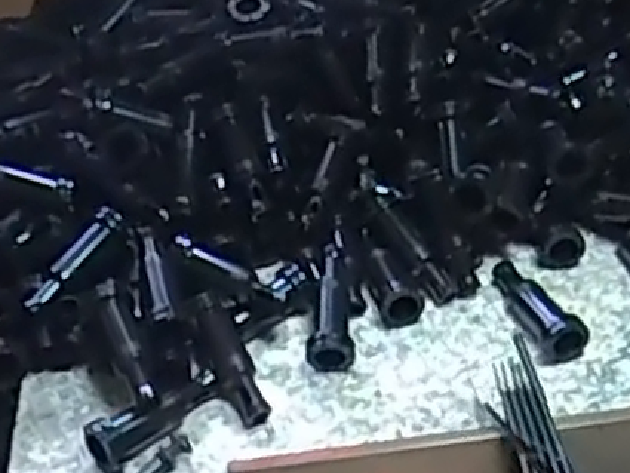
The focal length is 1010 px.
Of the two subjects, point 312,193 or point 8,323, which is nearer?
point 8,323

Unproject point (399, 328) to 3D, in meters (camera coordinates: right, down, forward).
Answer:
(0.044, 0.048, 0.526)

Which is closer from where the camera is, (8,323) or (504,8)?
(8,323)

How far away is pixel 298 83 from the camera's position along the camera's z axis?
59.5 cm

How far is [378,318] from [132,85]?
0.188 meters

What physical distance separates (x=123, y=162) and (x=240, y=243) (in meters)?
0.076

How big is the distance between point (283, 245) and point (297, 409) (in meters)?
0.113

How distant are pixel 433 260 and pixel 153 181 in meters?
0.157

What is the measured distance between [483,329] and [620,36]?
21.2cm

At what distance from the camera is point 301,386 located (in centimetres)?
49.9

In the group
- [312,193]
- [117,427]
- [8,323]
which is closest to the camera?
[117,427]

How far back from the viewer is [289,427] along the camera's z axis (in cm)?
47.8

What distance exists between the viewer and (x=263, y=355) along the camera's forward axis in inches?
20.36

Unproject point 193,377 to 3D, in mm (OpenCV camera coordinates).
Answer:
(-59, 69, 492)

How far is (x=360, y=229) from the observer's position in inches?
22.37

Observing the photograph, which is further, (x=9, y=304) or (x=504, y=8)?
(x=504, y=8)

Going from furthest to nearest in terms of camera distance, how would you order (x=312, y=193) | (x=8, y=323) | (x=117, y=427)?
(x=312, y=193) > (x=8, y=323) > (x=117, y=427)

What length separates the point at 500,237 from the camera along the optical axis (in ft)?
1.832

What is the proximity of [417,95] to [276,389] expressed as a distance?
0.185 meters

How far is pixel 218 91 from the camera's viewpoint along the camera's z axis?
1.907 feet

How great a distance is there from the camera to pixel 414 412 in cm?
48.2

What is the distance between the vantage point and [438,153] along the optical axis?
0.571 metres

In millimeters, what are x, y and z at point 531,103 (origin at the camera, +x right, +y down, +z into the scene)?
(123, -76, 579)
